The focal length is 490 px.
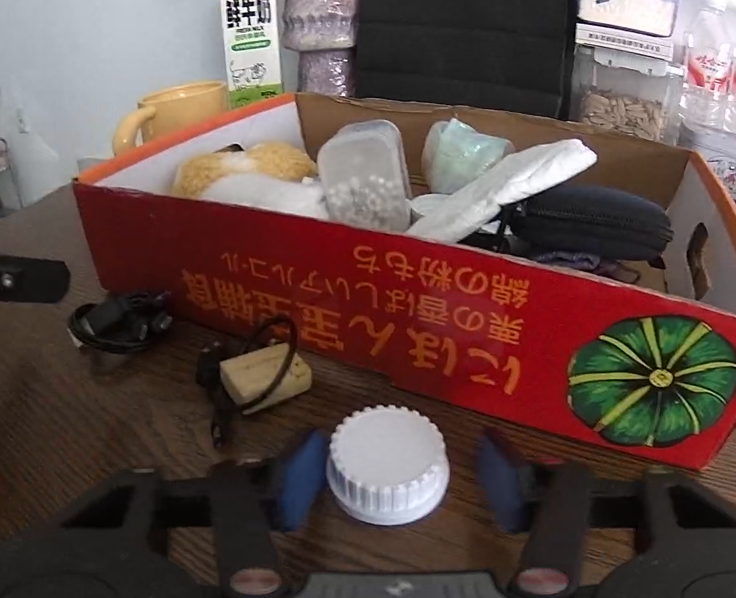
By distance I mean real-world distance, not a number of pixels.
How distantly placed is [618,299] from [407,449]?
0.262 ft

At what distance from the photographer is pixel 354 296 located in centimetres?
17.5

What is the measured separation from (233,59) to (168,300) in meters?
0.467

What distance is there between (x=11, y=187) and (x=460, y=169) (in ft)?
6.116

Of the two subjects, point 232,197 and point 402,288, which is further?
point 232,197

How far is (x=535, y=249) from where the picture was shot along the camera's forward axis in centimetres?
19.1

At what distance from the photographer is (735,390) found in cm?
12.4

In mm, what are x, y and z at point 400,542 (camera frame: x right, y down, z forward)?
(9, 76, 139)

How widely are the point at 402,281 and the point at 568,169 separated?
81 mm

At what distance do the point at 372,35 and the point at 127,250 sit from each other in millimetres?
450

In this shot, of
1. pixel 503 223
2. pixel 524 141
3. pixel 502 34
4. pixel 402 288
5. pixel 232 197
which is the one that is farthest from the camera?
pixel 502 34

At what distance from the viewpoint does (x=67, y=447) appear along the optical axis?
6.66 inches

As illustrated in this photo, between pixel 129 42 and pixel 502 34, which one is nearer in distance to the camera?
pixel 502 34

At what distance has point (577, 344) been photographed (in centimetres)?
14.4

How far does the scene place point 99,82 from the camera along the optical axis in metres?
0.977

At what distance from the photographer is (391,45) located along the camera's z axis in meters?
0.536

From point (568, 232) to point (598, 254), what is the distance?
0.68 inches

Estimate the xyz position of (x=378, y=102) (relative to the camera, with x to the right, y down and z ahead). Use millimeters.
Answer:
(6, -157, 368)

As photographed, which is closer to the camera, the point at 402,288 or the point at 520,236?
the point at 402,288

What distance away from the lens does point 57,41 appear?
0.983m

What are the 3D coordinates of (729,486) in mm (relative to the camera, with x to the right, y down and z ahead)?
(138, 71, 140)

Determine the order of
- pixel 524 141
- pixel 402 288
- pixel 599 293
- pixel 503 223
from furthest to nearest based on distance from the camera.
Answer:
1. pixel 524 141
2. pixel 503 223
3. pixel 402 288
4. pixel 599 293

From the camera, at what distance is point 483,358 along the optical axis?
0.540 feet
